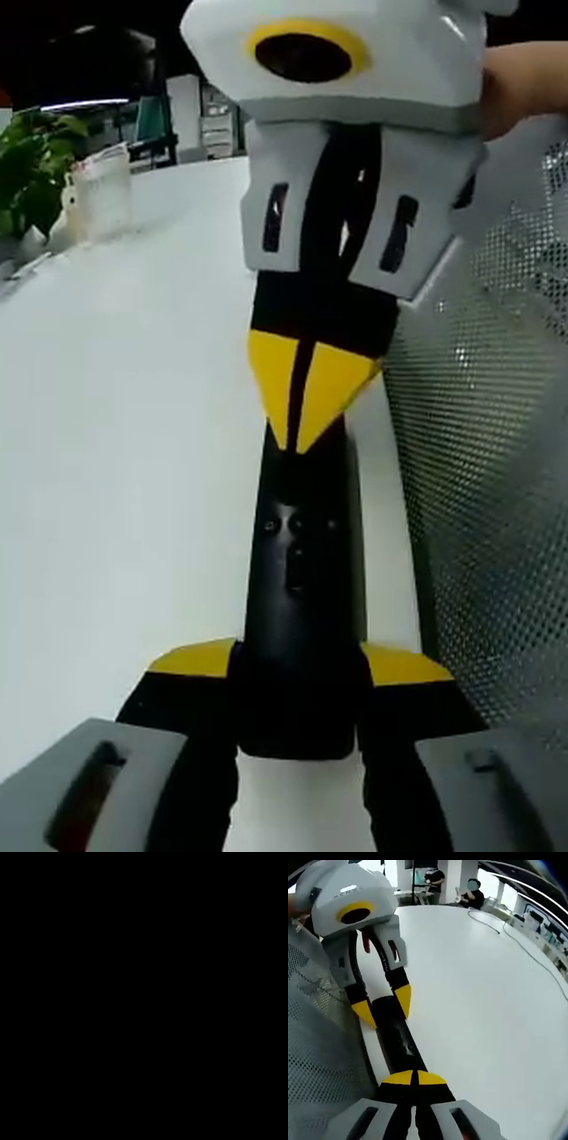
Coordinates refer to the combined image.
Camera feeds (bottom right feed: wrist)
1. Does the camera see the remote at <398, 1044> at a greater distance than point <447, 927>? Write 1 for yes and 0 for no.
0
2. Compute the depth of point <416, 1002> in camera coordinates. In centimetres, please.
about 19.5 centimetres
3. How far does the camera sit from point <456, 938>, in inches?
about 13.6 inches
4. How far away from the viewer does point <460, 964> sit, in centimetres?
about 26.5 centimetres
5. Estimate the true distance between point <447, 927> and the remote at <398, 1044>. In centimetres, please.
about 42.1 centimetres
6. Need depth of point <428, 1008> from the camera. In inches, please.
about 7.5 inches
